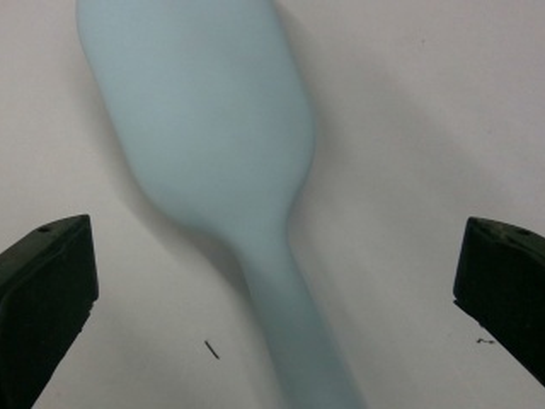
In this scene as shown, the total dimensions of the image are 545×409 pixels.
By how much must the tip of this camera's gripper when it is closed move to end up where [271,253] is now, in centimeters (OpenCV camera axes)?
(0.0, 1.2, 2.6)

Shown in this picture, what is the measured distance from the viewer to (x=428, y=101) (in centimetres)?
17.7

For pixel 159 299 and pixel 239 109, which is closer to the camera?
pixel 239 109

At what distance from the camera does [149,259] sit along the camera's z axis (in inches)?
6.32

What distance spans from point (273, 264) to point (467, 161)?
0.105 meters

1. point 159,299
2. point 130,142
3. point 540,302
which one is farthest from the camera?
point 159,299

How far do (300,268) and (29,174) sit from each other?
129 mm

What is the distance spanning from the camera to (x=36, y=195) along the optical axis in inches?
6.21

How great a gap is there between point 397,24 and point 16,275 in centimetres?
18.4

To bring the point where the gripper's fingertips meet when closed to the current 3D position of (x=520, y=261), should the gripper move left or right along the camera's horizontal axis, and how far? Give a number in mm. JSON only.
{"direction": "right", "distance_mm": 50}

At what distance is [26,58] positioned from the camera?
0.529 feet

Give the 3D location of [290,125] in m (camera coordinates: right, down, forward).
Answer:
(0.006, -0.028, 0.134)

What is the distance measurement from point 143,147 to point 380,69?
4.58 inches

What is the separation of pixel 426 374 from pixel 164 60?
0.169 metres

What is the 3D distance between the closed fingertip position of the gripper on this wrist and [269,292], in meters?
0.042

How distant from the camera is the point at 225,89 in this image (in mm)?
128

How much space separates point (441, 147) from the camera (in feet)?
0.576

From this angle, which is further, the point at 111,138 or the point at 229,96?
the point at 111,138

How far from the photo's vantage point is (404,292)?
0.170 meters

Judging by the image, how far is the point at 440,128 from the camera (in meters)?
0.176

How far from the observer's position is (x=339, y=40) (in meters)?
0.175

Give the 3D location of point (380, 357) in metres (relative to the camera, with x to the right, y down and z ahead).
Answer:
(0.047, 0.067, 0.167)

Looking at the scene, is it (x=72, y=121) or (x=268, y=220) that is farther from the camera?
(x=72, y=121)

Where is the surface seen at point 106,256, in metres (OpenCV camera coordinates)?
(-0.074, 0.023, 0.159)

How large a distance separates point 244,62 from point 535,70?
142mm

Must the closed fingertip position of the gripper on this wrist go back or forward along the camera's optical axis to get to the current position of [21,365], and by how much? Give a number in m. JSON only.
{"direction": "back", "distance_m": 0.054}

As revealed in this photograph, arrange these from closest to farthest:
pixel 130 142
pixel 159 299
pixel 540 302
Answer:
pixel 540 302, pixel 130 142, pixel 159 299
